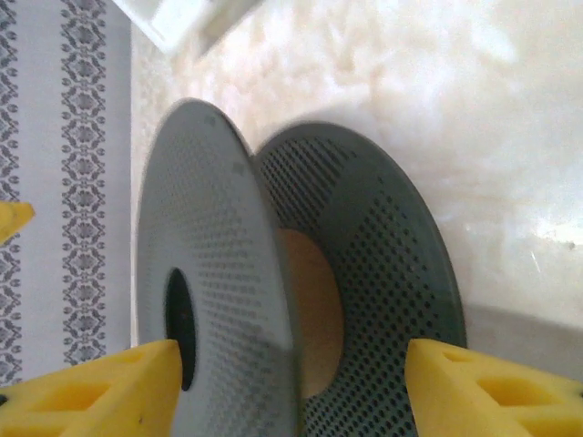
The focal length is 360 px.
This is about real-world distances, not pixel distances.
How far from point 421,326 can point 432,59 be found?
9.4 cm

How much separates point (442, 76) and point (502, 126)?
29 millimetres

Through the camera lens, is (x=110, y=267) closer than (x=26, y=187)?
No

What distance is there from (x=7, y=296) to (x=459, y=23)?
763 millimetres

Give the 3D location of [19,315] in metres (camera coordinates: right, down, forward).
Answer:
(-0.479, 0.164, 0.624)

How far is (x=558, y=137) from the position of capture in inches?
3.70

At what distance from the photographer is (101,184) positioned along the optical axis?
26.87 inches

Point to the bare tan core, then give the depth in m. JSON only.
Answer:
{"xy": [314, 319], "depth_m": 0.158}

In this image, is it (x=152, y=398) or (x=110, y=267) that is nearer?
(x=152, y=398)

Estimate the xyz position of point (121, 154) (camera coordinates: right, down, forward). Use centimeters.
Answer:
(-33.3, -13.3, 69.8)

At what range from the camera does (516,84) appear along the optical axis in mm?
102

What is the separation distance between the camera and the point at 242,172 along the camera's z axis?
0.101m

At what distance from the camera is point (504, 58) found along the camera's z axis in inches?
4.14

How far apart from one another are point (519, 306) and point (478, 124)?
56mm

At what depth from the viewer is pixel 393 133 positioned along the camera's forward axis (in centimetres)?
14.0

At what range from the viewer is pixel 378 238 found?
0.142 metres

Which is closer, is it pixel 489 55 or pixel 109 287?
pixel 489 55

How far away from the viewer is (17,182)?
2.005 feet
